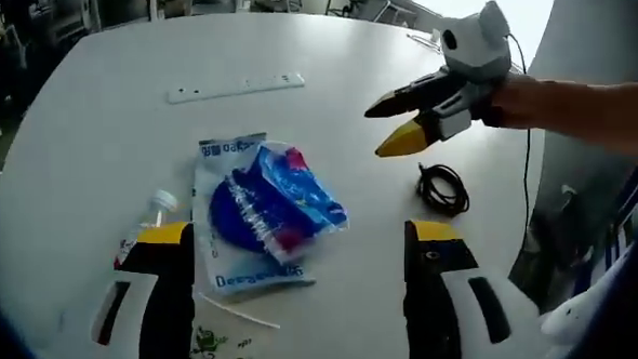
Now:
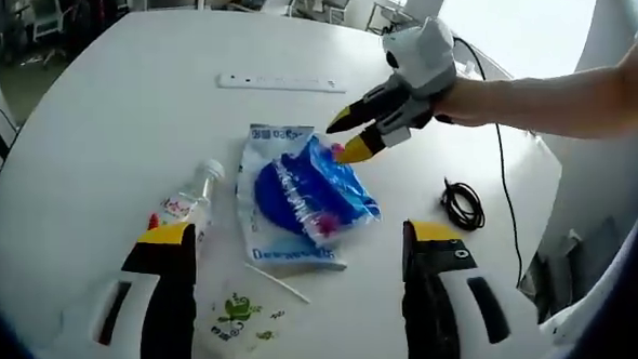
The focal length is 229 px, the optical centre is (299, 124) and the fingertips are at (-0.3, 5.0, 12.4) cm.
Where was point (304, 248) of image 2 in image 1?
[268, 268]
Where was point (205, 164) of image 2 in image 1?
[156, 197]
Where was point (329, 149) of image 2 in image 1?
[283, 156]
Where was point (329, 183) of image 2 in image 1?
[283, 195]
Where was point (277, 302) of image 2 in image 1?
[242, 331]
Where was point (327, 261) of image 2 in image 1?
[293, 279]
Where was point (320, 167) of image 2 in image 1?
[272, 178]
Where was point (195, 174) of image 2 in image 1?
[148, 208]
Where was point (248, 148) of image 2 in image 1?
[199, 168]
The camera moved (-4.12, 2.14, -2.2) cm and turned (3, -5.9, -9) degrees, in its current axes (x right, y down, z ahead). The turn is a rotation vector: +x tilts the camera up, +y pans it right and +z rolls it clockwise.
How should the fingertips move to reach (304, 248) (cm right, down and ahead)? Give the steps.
In image 1: (268, 268)
Lens distortion: too large to triangulate
Depth ≈ 21.8 cm
Right of the camera ≈ 0.5 cm
Down from the camera ≈ 13.1 cm
From the fingertips = (right, down, depth) - fingertips = (0.5, 13.1, 21.8) - (-0.3, 5.0, 12.4) = (0.8, 8.1, 9.4) cm
Between the fingers? no
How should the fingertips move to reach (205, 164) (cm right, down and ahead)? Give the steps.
In image 1: (156, 197)
Lens distortion: too large to triangulate
Depth ≈ 23.5 cm
Right of the camera ≈ -10.3 cm
Down from the camera ≈ 4.4 cm
From the fingertips = (right, down, depth) - fingertips = (-10.3, 4.4, 23.5) - (-0.3, 5.0, 12.4) = (-10.0, -0.6, 11.1) cm
Between the fingers? no
